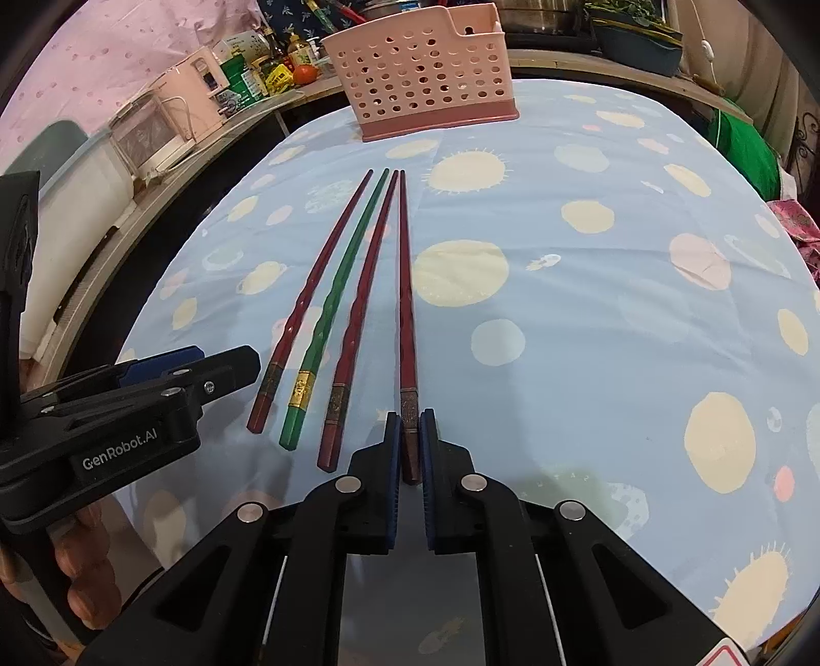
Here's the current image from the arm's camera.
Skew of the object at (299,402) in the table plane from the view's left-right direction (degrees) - 71°
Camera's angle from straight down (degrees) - 37°
